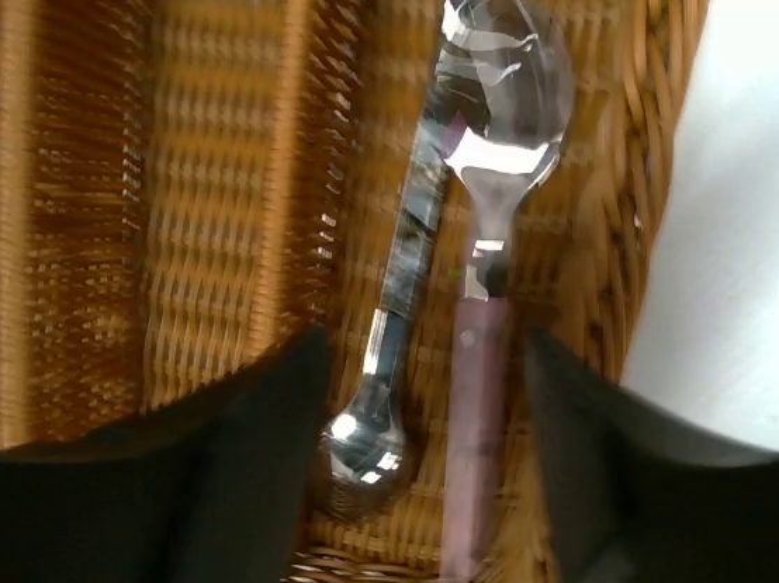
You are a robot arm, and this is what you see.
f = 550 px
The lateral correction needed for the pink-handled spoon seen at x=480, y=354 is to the right.
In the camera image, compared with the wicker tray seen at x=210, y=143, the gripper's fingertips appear lower.
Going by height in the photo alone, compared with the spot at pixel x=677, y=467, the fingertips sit higher.
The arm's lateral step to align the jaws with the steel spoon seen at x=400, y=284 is 1.2 cm to the left.
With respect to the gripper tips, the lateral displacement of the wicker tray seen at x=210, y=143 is 8.7 cm to the left.
